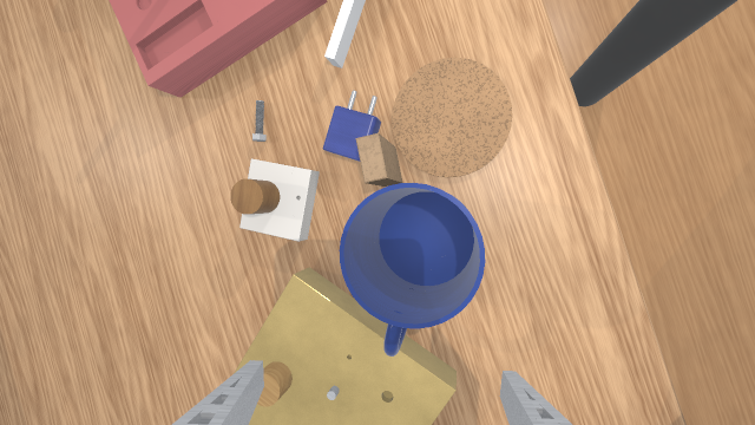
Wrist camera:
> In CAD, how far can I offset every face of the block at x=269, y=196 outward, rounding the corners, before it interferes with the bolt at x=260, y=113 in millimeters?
18 mm
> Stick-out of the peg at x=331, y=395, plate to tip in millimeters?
10 mm
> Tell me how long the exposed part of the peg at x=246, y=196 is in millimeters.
31 mm
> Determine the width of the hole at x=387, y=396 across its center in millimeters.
10 mm
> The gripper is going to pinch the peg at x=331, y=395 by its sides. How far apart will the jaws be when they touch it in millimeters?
8 mm
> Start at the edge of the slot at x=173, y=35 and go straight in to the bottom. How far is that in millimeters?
10 mm
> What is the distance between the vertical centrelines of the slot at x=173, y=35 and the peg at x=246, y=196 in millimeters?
161 mm
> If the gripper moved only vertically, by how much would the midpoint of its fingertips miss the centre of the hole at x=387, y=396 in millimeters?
110 mm
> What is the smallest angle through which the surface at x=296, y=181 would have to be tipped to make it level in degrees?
0 degrees
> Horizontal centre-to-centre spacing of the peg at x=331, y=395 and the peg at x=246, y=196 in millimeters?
177 mm
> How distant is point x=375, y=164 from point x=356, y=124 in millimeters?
70 mm
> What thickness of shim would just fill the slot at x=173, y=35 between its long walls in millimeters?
27 mm
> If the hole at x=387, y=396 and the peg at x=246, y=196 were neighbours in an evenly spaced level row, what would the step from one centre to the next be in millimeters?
200 mm
